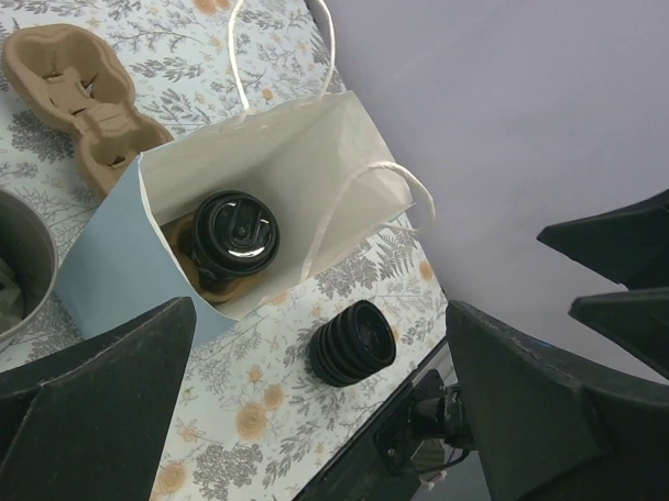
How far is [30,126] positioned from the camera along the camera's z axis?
435 millimetres

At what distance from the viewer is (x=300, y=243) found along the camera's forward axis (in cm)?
45.7

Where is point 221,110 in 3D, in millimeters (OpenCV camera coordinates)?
(-162, -201, 617)

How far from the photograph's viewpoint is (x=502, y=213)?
0.782 meters

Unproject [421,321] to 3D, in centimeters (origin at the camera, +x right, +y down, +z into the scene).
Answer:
(15.9, 12.9, 78.9)

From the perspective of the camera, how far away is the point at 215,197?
42.6 cm

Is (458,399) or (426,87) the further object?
(426,87)

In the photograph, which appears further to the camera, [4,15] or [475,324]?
[4,15]

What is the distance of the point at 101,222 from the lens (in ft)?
0.912

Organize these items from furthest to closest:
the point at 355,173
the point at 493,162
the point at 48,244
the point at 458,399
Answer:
the point at 493,162 → the point at 458,399 → the point at 355,173 → the point at 48,244

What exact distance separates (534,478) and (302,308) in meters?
0.529

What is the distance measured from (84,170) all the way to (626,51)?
0.709 m

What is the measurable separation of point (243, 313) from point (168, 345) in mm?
112

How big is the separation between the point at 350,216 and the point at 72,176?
0.987 feet

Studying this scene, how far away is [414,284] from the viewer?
0.807 metres

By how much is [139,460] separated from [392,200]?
0.315 meters

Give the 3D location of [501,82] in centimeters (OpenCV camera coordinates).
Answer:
(27.5, -27.6, 71.8)

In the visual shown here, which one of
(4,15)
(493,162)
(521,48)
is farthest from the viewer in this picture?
(493,162)

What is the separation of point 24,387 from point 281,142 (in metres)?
0.370

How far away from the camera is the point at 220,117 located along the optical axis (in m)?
0.611

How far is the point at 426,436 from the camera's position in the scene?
2.150 feet

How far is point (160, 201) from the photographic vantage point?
35.4 centimetres

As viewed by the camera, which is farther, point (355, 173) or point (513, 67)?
point (513, 67)
